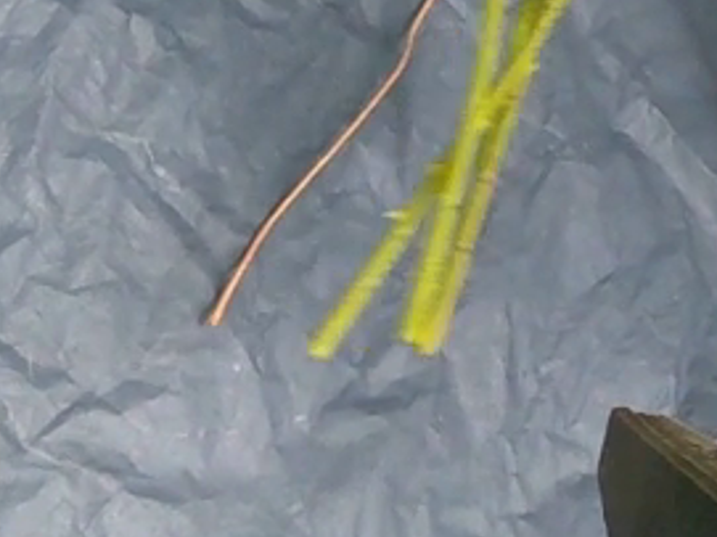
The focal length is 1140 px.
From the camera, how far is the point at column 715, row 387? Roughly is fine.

approx. 443 mm

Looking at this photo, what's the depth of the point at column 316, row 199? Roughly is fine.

approx. 346 mm

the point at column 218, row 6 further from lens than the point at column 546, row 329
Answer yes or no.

no

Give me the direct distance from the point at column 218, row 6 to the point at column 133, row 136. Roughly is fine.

approx. 49 mm

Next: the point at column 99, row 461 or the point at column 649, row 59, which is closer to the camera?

the point at column 99, row 461

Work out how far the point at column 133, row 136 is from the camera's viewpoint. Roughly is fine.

approx. 312 mm

